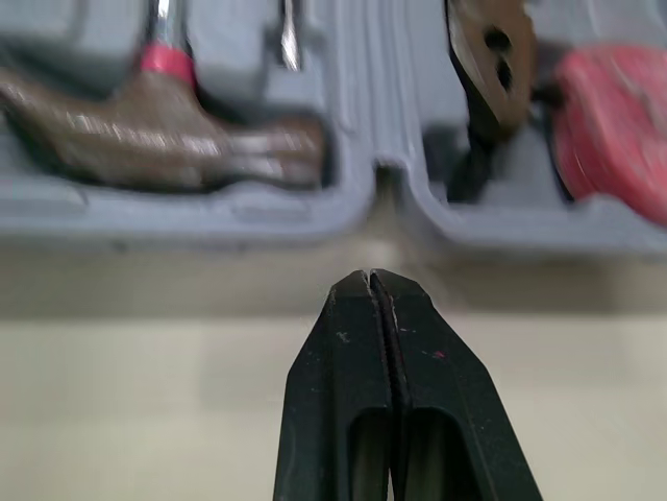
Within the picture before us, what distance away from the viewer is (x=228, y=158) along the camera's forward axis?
0.086 m

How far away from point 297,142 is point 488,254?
1.94 inches

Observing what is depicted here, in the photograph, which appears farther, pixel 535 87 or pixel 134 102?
pixel 535 87

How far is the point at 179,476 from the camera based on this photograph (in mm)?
79

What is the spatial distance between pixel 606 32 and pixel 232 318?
141 mm

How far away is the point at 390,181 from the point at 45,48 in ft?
0.260

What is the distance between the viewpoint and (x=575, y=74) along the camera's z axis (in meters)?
0.113

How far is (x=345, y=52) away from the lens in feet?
0.318

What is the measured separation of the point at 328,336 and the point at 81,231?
0.048 meters

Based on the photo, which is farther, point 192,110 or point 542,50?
point 542,50

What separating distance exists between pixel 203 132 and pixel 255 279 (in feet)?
0.111

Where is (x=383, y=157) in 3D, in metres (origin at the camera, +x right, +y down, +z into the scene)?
(0.011, -0.021, 0.090)

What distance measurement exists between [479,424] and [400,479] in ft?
0.049

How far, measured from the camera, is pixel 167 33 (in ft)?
0.303

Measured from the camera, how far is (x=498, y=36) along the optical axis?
11.2 cm

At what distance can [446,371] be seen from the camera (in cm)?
6.1

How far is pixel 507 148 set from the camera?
4.39 inches

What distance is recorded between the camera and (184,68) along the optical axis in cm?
9.1

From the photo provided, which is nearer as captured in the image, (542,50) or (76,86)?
(76,86)

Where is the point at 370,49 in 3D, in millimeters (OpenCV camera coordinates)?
(9, -49, 99)

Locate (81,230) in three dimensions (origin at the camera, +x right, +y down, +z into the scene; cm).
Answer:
(-4.6, -0.4, 7.3)
